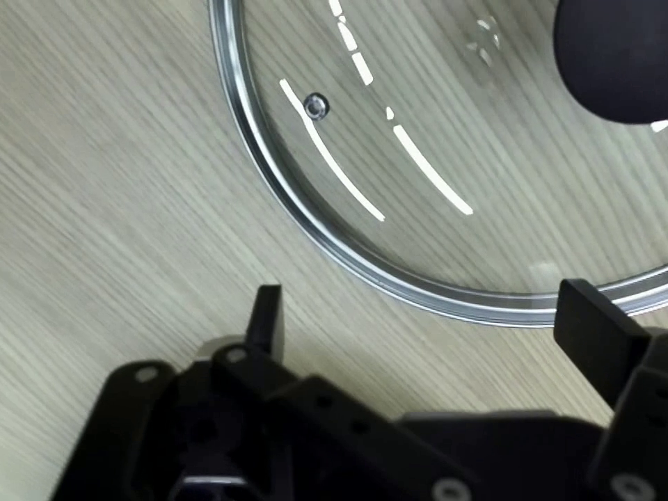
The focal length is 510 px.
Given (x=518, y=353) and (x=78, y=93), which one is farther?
(x=518, y=353)

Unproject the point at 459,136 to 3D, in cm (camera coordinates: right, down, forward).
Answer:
(5.5, -5.0, 22.2)

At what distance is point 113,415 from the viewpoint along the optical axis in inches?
3.65

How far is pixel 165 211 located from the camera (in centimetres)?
24.4

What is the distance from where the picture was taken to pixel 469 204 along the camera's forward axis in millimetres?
237

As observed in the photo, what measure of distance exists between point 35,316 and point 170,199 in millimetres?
111

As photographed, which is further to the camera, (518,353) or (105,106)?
(518,353)

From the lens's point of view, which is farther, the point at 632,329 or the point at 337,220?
the point at 337,220

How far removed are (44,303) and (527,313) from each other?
0.836 ft

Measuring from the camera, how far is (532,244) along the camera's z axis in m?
0.24

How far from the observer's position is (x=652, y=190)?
23.0 cm

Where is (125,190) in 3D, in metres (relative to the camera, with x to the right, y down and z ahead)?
(-0.099, -0.029, 0.240)

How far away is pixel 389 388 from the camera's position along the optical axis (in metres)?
0.29

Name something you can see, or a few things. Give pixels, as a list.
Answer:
- round glass lid [320,225]

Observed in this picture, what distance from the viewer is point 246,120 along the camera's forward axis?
0.22 m

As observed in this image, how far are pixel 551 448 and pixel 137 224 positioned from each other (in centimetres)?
21.4

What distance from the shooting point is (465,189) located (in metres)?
0.23

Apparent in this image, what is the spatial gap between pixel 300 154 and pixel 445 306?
10.7cm
